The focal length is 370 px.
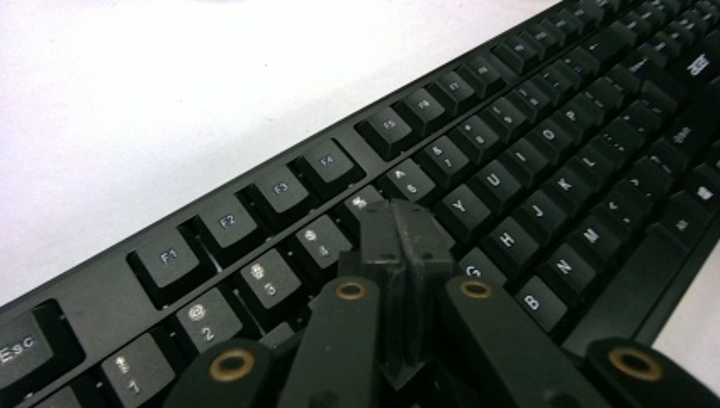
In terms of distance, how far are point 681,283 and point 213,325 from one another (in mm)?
161

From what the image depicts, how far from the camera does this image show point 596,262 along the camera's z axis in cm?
12.6

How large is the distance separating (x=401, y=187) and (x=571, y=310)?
2.70 inches

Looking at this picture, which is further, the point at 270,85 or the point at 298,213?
the point at 270,85

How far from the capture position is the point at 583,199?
0.14 meters

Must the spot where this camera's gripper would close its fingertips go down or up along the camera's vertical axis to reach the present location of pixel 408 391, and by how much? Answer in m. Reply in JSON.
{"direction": "down", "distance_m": 0.036}

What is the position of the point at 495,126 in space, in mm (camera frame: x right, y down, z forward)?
(54, -31, 147)

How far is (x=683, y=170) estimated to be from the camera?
6.11 inches

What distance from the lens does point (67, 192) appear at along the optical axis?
12.9 cm

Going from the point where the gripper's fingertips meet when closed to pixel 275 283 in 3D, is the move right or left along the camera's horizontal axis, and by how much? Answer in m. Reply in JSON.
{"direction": "left", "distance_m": 0.033}

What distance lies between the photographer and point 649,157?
0.15 metres

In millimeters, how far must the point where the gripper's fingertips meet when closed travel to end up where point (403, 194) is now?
16

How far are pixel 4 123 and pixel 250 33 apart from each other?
106 millimetres

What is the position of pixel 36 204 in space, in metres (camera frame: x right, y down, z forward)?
(-0.111, 0.000, 0.126)

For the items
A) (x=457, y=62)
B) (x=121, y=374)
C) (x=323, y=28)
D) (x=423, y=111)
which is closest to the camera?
(x=121, y=374)

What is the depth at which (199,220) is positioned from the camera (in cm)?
10.9

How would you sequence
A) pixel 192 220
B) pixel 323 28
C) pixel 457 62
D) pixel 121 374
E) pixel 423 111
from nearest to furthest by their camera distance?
pixel 121 374, pixel 192 220, pixel 423 111, pixel 457 62, pixel 323 28

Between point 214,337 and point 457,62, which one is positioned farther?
point 457,62

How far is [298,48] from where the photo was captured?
7.17 inches

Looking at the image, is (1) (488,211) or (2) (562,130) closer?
(1) (488,211)

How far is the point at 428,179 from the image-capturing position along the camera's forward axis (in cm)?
12.9

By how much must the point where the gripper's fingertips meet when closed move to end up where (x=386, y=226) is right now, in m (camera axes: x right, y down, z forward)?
(-0.003, -0.002, -0.024)

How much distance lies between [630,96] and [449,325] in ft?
0.56

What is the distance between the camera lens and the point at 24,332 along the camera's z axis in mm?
90

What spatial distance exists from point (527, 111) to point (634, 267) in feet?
0.23

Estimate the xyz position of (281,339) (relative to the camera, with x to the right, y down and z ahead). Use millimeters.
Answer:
(-21, 36, 98)

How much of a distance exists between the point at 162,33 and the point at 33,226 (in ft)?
0.34
